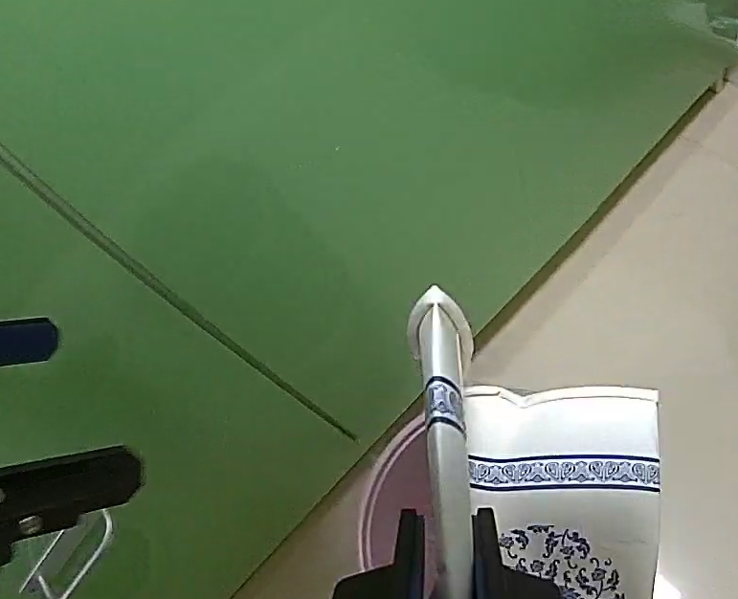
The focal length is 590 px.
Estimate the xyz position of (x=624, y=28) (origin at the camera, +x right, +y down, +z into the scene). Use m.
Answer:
(0.257, -0.298, 0.538)

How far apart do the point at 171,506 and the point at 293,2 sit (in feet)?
1.346

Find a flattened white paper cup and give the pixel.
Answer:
(564,490)

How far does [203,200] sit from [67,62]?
0.416 feet

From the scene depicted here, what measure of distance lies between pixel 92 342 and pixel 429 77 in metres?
0.291

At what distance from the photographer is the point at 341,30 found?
1.106ft

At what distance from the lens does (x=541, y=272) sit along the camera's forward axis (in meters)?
0.776

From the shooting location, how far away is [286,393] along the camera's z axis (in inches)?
20.07

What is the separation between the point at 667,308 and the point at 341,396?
445mm

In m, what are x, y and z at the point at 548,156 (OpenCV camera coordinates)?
(0.183, -0.153, 0.585)

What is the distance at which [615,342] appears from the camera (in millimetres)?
698

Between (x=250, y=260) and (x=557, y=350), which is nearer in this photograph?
(x=250, y=260)

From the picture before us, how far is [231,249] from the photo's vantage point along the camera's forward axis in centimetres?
38.1

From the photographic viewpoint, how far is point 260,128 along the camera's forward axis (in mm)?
344

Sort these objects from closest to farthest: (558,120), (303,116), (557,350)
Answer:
1. (303,116)
2. (558,120)
3. (557,350)

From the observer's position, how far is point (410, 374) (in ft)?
2.139

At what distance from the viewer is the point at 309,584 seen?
66.4 centimetres

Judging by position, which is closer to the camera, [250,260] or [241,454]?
[250,260]
